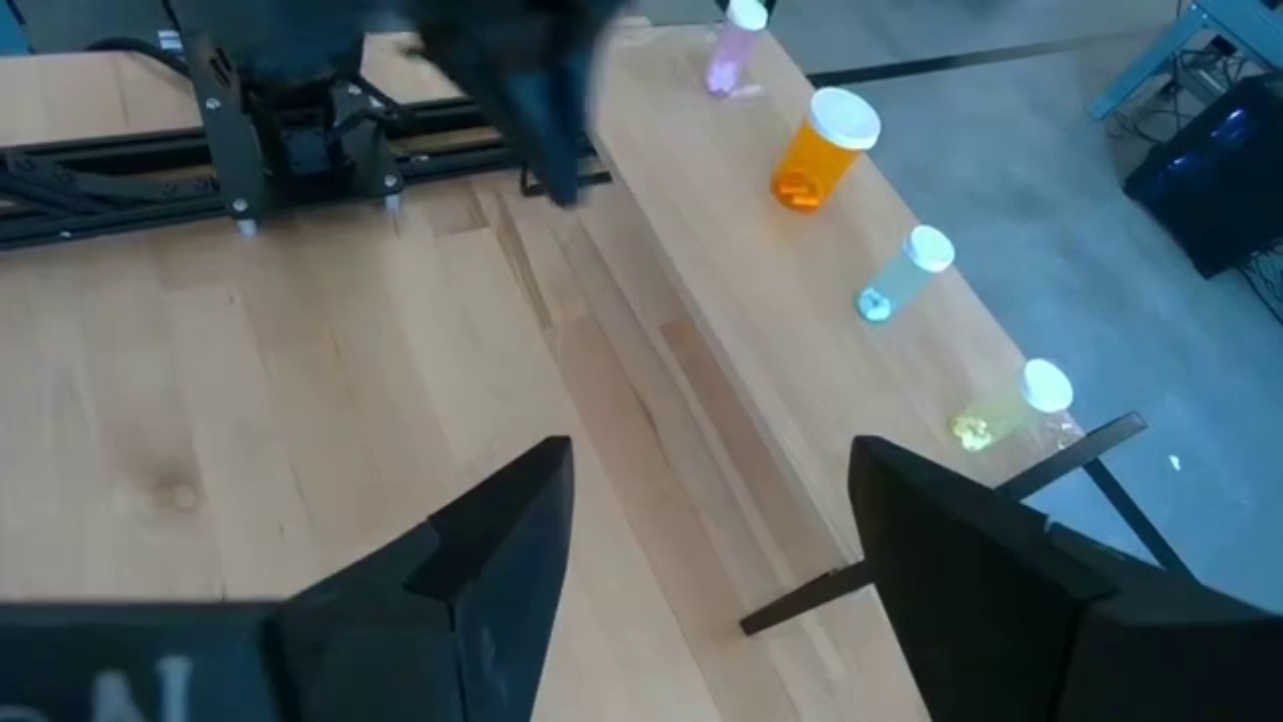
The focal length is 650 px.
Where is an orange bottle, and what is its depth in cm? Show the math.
Location: (838, 131)
Edges: (800, 208), (855, 95)
Size in pixels = sqrt((855 - 800)^2 + (208 - 95)^2) = 126 px
Real size ≈ 7.5 cm
Distance from the camera = focal length * real size / size in pixels = 650 * 7.5 / 126 = 38.7 cm
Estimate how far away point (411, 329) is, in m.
0.478
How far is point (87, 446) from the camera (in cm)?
38.3
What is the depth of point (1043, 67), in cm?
271.2
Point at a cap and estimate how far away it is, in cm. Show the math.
Location: (929, 247)
Edges: (912, 232), (948, 267)
Size in pixels = sqrt((948 - 912)^2 + (267 - 232)^2) = 50 px
Real size ≈ 2.7 cm
Distance from the camera = focal length * real size / size in pixels = 650 * 2.7 / 50 = 35.1 cm
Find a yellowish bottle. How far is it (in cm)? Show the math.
Location: (1035, 398)
Edges: (965, 447), (1063, 374)
Size in pixels = sqrt((1063 - 965)^2 + (447 - 374)^2) = 122 px
Real size ≈ 6.5 cm
Distance from the camera = focal length * real size / size in pixels = 650 * 6.5 / 122 = 34.6 cm
